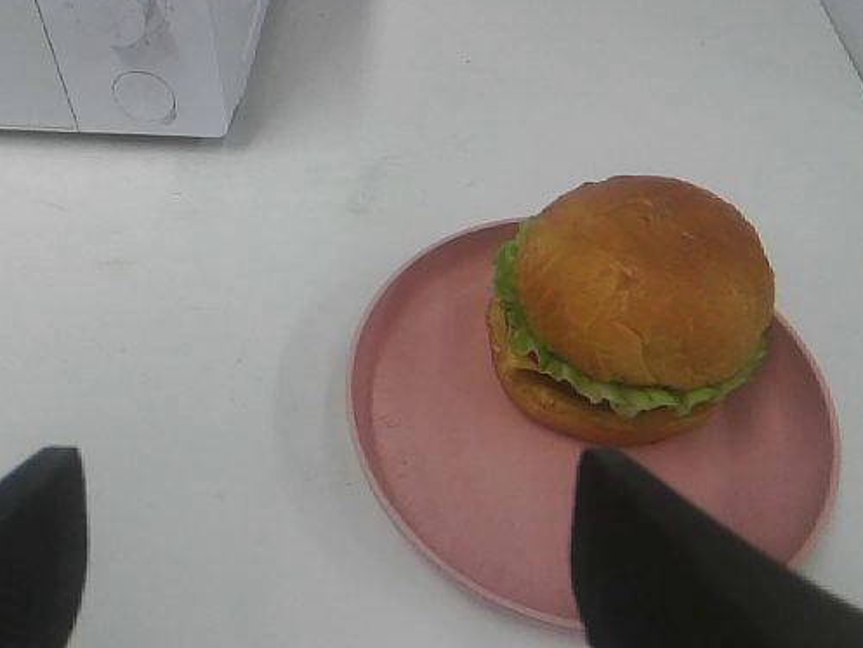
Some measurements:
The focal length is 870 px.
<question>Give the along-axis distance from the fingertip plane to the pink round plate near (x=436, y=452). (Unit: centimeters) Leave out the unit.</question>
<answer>23.8</answer>
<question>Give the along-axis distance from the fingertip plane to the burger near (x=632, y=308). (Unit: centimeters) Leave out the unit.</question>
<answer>20.4</answer>
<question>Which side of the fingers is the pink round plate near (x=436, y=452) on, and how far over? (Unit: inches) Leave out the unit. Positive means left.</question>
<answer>-2.1</answer>
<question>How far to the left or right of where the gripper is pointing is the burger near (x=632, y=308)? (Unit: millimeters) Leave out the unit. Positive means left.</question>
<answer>-119</answer>
